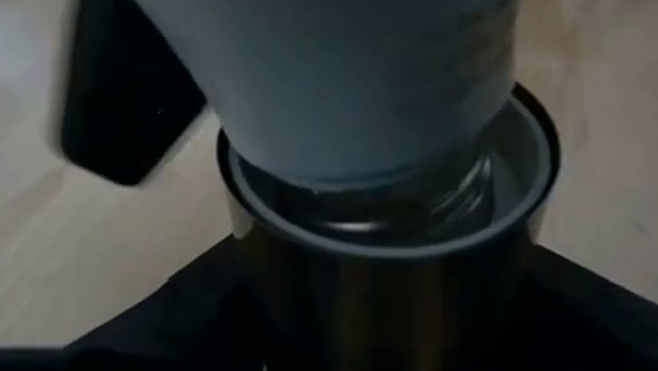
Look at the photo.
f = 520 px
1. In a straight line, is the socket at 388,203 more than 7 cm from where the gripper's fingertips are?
no
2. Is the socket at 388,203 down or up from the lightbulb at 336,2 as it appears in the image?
down
